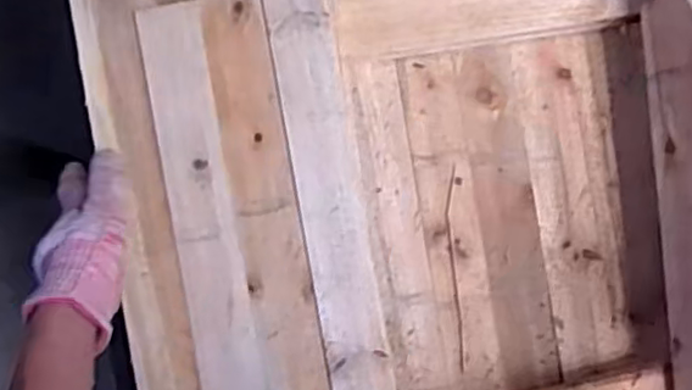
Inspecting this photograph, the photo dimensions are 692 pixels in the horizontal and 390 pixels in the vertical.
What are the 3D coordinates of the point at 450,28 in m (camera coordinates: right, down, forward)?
(0.091, -0.141, 0.663)

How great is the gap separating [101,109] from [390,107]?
0.246 metres

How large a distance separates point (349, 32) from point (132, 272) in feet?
0.872

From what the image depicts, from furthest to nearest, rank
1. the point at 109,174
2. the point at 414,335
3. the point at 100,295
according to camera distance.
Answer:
the point at 414,335, the point at 109,174, the point at 100,295

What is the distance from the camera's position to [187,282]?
61.8 cm

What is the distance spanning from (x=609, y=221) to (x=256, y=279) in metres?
0.320

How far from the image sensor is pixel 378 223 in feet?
2.222

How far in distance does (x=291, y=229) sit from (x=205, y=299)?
9.0cm

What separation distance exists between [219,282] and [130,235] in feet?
0.262

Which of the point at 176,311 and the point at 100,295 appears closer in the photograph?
the point at 100,295

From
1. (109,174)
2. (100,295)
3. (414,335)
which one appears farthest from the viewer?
(414,335)

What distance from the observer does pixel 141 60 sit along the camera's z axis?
63.4 centimetres

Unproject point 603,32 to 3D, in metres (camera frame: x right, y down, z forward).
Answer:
(0.234, -0.145, 0.686)

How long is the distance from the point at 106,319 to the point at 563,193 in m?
0.402

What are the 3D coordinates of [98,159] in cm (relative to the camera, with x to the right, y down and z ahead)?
(-19.2, -2.6, 60.0)

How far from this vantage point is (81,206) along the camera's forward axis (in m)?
0.574

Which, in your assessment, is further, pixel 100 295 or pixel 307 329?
pixel 307 329

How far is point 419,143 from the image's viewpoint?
0.686m

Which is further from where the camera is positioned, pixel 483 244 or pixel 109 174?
pixel 483 244

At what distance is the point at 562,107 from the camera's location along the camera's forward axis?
0.682 metres

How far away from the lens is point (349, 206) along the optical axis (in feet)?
2.045

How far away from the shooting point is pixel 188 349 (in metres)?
0.616

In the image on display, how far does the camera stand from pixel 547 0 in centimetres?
65.9
